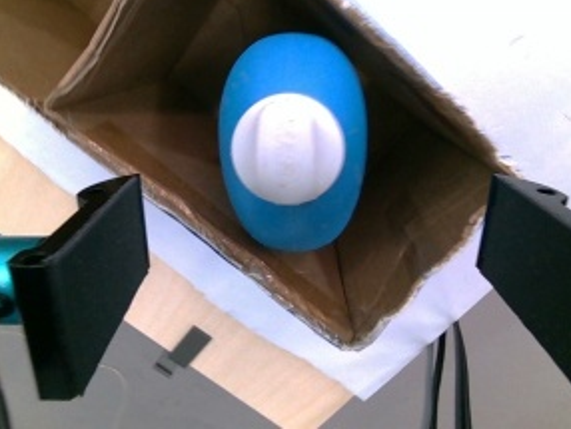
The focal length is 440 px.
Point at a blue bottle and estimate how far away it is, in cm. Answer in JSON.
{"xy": [292, 104], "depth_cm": 12.2}
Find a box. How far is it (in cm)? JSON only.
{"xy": [112, 32], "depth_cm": 14.8}
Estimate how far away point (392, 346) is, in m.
0.370
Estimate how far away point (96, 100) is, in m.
0.187
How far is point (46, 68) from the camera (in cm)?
18.4
